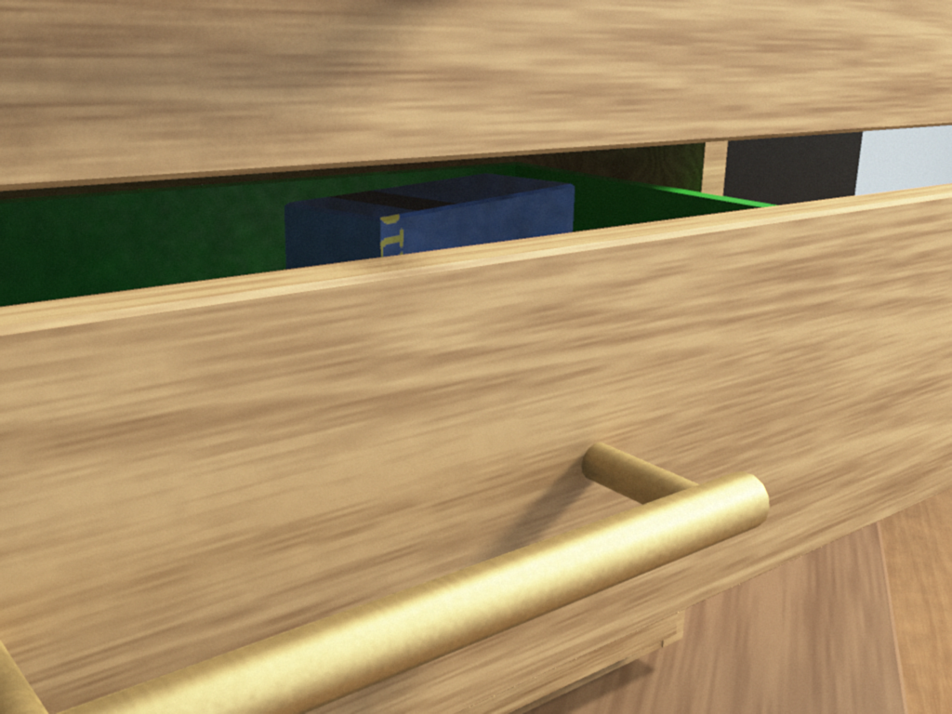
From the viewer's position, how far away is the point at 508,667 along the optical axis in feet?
0.715

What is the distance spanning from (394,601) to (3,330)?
0.211 feet

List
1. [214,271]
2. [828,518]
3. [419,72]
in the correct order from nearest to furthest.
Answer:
[419,72]
[828,518]
[214,271]

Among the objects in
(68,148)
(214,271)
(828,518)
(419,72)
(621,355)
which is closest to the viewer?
(68,148)

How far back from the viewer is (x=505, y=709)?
386 millimetres

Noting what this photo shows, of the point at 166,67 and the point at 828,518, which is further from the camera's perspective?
the point at 828,518

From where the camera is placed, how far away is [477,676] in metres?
0.213

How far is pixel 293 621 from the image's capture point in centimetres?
18.1

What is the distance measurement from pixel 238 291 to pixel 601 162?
0.979ft

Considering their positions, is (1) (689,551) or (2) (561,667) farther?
(2) (561,667)

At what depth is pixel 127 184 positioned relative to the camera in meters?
0.472

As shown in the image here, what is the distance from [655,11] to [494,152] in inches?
1.92

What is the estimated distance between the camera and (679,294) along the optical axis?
0.730ft

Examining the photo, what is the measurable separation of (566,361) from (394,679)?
0.222 ft

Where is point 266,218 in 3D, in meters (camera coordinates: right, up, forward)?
(-0.076, 0.050, 0.389)

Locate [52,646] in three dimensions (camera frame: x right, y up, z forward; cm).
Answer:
(-6.1, -4.2, 15.5)

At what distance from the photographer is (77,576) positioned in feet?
0.508

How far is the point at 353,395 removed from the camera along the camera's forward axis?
0.582ft

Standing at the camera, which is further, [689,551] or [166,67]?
[689,551]

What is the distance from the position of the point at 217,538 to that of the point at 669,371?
0.340 ft

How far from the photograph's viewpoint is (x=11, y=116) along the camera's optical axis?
0.481 ft

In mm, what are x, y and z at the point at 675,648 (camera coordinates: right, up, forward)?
(85, -124, 457)

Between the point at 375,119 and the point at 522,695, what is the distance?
26.6 centimetres
